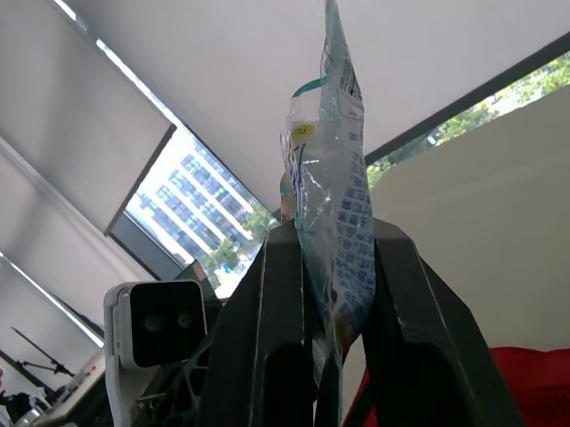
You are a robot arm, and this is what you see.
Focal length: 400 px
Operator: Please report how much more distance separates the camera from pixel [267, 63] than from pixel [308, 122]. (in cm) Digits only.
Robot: 96.9
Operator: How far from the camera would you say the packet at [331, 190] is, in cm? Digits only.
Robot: 6.6
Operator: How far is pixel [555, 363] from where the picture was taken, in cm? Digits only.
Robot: 23.4
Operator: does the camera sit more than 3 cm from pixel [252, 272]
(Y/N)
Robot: Y
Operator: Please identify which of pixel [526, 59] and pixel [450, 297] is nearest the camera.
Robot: pixel [450, 297]
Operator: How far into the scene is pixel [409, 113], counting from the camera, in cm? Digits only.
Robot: 90.6
